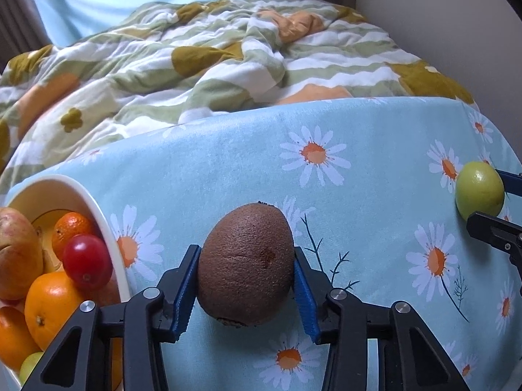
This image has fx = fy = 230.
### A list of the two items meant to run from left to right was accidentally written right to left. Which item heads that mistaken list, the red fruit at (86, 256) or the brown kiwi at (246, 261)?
the brown kiwi

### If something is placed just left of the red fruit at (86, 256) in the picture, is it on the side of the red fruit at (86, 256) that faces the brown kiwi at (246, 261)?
no

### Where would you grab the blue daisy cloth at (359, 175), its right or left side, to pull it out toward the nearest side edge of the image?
right

